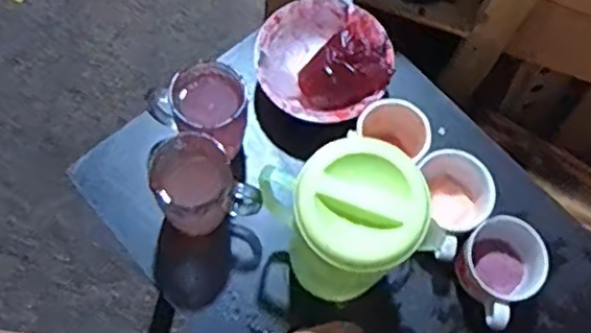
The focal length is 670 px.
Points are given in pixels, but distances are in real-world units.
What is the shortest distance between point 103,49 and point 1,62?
25.7 cm

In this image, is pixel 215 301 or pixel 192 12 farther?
pixel 192 12

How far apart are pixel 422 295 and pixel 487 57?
367mm

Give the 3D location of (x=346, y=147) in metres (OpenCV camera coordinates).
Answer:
(0.042, -0.016, 0.555)

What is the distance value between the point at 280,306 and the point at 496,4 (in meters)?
0.447

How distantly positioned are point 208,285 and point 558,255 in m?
0.389

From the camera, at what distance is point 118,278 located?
57.55 inches

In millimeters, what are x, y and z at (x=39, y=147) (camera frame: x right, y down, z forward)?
(-611, -46, 1604)

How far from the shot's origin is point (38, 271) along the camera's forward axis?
1486 millimetres

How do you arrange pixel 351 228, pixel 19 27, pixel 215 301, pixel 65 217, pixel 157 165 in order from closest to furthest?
pixel 351 228, pixel 157 165, pixel 215 301, pixel 65 217, pixel 19 27

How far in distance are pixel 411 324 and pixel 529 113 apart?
19.14 inches

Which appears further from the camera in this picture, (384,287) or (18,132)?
(18,132)

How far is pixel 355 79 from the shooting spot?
29.35 inches

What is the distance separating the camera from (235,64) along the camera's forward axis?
790 millimetres

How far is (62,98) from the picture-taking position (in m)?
1.653

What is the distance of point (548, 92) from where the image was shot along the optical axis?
39.91 inches

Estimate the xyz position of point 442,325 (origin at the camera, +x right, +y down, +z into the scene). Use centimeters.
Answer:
(15.5, 16.6, 71.8)

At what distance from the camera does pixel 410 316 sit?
0.714 m

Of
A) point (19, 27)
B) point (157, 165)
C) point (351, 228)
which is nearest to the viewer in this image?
point (351, 228)

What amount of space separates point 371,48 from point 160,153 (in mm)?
268

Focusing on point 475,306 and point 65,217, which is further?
point 65,217

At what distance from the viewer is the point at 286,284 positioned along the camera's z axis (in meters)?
0.721

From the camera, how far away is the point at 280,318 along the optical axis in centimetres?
71.6
